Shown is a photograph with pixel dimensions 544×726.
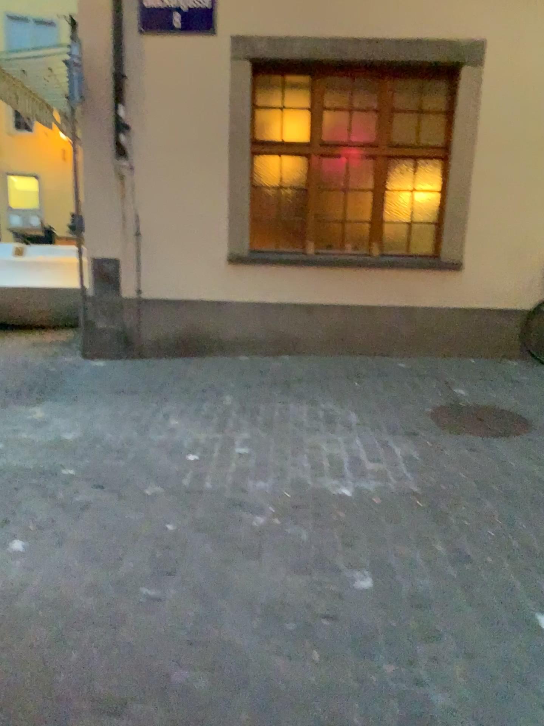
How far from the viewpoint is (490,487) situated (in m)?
3.32

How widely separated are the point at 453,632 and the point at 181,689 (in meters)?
0.93

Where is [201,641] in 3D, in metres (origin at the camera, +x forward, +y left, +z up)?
(2.02, 0.23, -0.96)

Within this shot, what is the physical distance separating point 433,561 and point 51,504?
1.90m

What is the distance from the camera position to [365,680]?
1849mm

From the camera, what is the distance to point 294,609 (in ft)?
7.19

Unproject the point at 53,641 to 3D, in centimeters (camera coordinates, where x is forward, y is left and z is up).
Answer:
(201, 72, -95)

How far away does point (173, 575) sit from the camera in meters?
2.40

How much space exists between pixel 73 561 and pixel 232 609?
0.76m

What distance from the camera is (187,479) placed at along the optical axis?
3.41 m

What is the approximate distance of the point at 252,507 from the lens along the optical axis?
9.94 ft

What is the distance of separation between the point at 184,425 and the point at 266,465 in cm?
103

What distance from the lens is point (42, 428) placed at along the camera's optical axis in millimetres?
4336

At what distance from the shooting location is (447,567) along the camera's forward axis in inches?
98.3

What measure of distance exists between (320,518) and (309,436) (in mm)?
1294

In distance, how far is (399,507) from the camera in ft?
10.0

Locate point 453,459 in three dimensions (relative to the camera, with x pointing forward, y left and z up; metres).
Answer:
(3.76, -1.14, -0.65)
